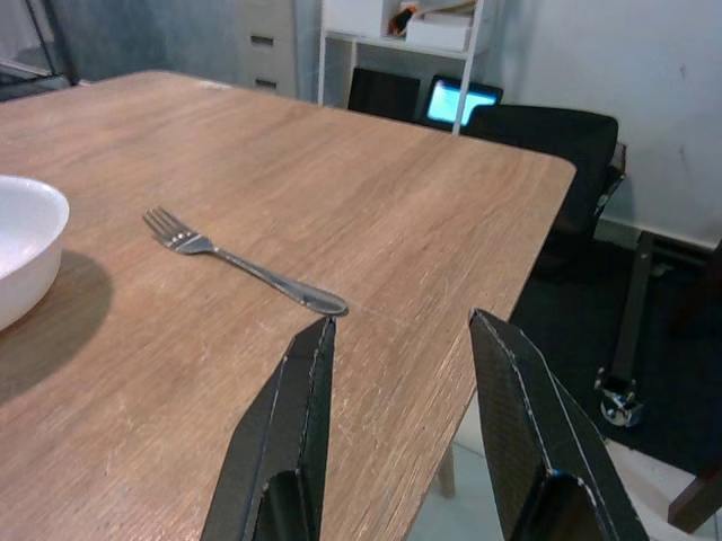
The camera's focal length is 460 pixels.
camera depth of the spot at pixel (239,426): 7 centimeters
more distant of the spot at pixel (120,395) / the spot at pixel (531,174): The spot at pixel (531,174)
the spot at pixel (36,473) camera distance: 19 centimeters
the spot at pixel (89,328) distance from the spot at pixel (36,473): 9 centimeters
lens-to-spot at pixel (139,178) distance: 41 centimeters
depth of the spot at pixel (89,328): 26 centimeters
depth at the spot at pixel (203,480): 19 centimeters
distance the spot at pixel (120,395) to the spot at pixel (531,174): 40 centimeters
